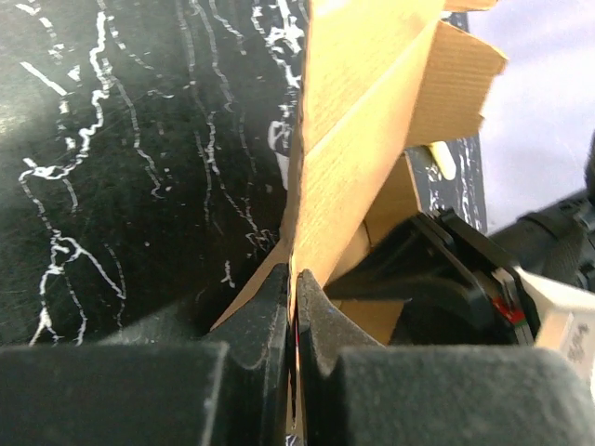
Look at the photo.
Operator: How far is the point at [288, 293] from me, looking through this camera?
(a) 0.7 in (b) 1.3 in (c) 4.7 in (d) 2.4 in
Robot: c
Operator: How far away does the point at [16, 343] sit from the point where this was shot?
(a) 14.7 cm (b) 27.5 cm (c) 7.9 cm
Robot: a
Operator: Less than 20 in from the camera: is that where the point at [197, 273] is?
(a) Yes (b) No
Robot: a
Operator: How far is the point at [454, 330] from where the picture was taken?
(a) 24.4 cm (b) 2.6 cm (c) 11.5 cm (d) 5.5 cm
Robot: a
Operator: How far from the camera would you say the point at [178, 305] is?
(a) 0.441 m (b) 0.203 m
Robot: b
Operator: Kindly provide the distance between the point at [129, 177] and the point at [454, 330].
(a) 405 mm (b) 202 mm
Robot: b
